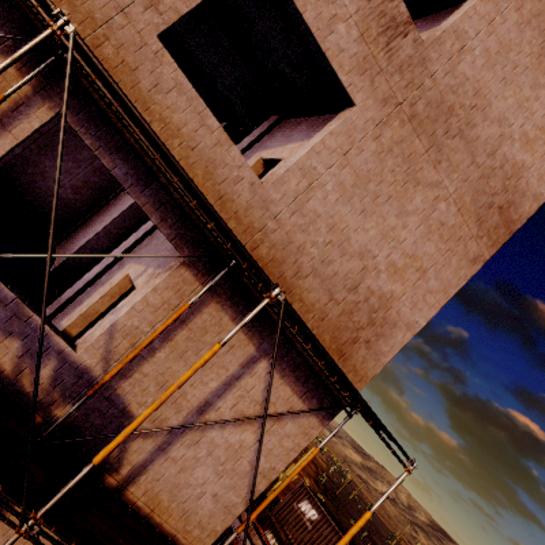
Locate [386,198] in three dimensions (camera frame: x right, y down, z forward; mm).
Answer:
(2068, -1430, 8400)

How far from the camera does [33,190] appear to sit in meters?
15.9

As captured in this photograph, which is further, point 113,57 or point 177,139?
point 177,139

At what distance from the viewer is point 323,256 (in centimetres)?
814

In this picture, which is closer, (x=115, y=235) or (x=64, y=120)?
(x=64, y=120)

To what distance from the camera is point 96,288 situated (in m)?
9.80

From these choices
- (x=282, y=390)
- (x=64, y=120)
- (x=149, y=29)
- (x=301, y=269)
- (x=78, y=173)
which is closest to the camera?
(x=64, y=120)

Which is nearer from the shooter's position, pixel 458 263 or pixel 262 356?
pixel 262 356

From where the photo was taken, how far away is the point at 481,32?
8.36 metres

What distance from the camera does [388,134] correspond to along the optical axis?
317 inches

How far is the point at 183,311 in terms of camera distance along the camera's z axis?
6910mm

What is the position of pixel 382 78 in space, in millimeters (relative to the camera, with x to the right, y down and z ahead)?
(1919, -3466, 7683)

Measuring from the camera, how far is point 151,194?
643cm

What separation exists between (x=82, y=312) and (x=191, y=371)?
470 cm

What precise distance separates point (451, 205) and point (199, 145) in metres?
5.35

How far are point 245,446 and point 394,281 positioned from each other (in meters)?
4.17

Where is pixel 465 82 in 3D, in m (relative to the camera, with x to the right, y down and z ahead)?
(3.63, -3.67, 8.51)

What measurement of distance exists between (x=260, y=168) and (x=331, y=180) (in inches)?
107

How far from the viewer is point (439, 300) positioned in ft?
31.7

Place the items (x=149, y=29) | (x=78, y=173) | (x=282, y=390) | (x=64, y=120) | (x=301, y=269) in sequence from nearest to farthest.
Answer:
1. (x=64, y=120)
2. (x=149, y=29)
3. (x=301, y=269)
4. (x=282, y=390)
5. (x=78, y=173)

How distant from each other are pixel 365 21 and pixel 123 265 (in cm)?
709

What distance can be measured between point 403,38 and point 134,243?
7.18 m

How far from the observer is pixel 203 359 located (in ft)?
18.4
